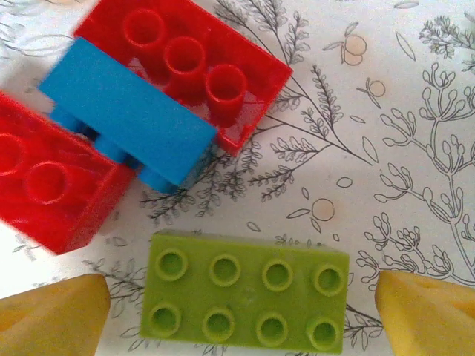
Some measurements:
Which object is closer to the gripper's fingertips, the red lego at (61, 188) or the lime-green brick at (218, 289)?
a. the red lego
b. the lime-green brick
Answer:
b
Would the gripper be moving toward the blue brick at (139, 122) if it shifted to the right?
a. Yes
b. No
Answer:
b
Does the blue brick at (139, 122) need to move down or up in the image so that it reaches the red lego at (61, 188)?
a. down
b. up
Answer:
a
